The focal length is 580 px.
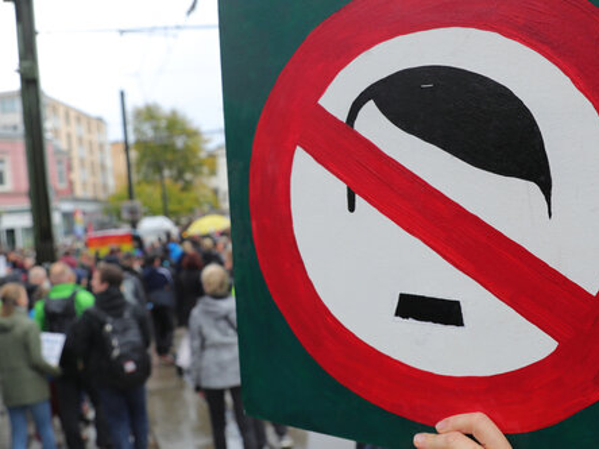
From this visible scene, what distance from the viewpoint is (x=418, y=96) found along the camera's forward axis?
82cm

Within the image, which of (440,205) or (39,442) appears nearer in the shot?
(440,205)

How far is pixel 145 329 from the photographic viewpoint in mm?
4944

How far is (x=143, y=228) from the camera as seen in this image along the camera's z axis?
2626 centimetres

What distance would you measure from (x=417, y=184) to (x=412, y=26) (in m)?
0.22

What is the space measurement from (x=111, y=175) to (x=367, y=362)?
2516 inches

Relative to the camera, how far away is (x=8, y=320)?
15.7ft

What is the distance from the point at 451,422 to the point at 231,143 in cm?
57

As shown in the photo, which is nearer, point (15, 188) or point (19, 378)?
point (19, 378)

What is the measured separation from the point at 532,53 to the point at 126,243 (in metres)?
19.5

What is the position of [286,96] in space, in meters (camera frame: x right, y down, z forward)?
(-0.02, -0.21, 0.94)

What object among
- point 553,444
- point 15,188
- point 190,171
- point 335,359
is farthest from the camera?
point 190,171

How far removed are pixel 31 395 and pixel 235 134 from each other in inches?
183

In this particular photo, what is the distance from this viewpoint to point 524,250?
751 mm

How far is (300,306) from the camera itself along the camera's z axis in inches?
37.4

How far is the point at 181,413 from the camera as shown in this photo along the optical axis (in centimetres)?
657

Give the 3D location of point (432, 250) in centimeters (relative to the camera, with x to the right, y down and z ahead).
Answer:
(19, 4, 82)

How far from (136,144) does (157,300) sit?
36.9 metres

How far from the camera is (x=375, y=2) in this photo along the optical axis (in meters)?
0.83

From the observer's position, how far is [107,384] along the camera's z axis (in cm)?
455

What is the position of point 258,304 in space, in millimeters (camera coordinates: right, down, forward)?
(-71, 137, 1003)

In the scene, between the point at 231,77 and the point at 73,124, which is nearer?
the point at 231,77

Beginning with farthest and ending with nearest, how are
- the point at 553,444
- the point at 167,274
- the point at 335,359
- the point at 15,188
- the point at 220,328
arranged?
the point at 15,188 → the point at 167,274 → the point at 220,328 → the point at 335,359 → the point at 553,444
